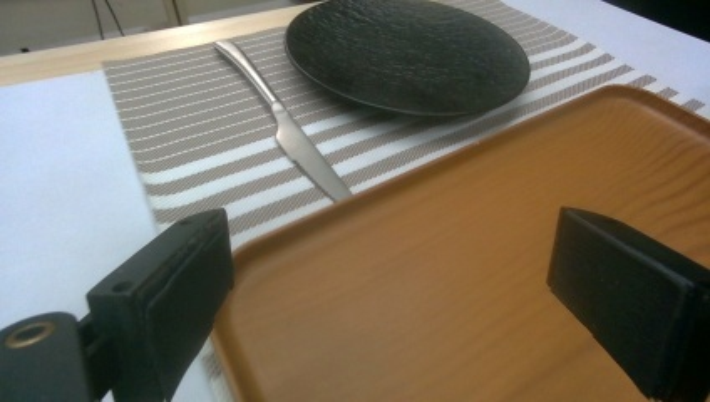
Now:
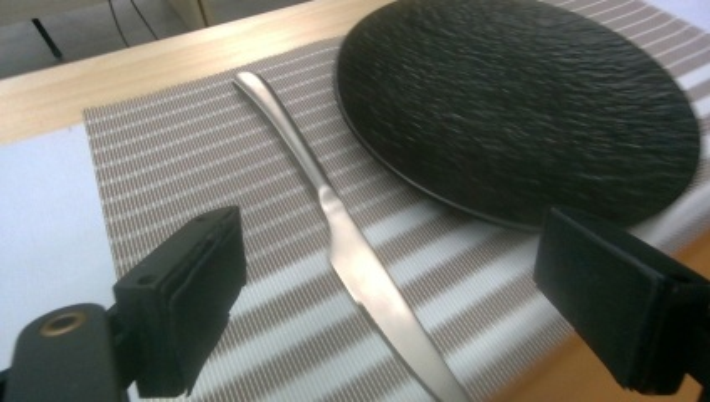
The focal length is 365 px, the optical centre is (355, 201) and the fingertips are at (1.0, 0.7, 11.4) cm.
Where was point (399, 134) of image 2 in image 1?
[330, 72]
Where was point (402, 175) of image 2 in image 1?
[334, 90]
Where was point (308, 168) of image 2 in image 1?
[265, 94]
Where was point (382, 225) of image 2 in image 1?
[315, 124]
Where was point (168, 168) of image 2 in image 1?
[165, 94]
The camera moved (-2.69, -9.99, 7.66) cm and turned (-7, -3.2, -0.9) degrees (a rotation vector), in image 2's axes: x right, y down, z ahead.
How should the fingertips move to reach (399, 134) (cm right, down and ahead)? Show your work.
Match in image 1: (330, 72)
Lens distortion: small
Without the rotation = (330, 72) rotated by (7, 3.2, 0.9) degrees = (352, 19)
Shift in y = 19 − 134 = -115 px
Pixels from centre = 19 − 201 = -182 px
Depth = (focal length × move down − pixels from centre × move ahead) ÷ shift = (365 × (-9.99) − (-182) × 7.66) ÷ (-115) = (-3646.35 − (-1394.12)) ÷ (-115) = -2252.23 ÷ (-115) = 19.6 cm
Right of the camera = (x − centre x) × depth ÷ focal length = (399 − 355) × 19.6 ÷ 365 = 2.4 cm
Down from the camera = (y − centre y) × depth ÷ focal length = (134 − 201) × 19.6 ÷ 365 = -3.6 cm
Offset = (right, down, depth) − fingertips = (2.4, -3.6, 19.6) − (1.0, 0.7, 11.4) = (1.4, -4.3, 8.2) cm
Between the fingers? no
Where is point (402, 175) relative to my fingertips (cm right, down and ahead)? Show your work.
Match in image 1: (334, 90)
Lens distortion: small
Without the rotation = (334, 90) rotated by (7, 3.2, 0.9) degrees = (356, 39)
Shift in y = 39 − 175 = -136 px
Pixels from centre = 39 − 201 = -162 px
Depth = (focal length × move down − pixels from centre × move ahead) ÷ shift = (365 × (-9.99) − (-162) × 7.66) ÷ (-136) = (-3646.35 − (-1240.92)) ÷ (-136) = -2405.43 ÷ (-136) = 17.7 cm
Right of the camera = (x − centre x) × depth ÷ focal length = (402 − 355) × 17.7 ÷ 365 = 2.3 cm
Down from the camera = (y − centre y) × depth ÷ focal length = (175 − 201) × 17.7 ÷ 365 = -1.3 cm
Offset = (right, down, depth) − fingertips = (2.3, -1.3, 17.7) − (1.0, 0.7, 11.4) = (1.3, -2.0, 6.3) cm
Between the fingers? no
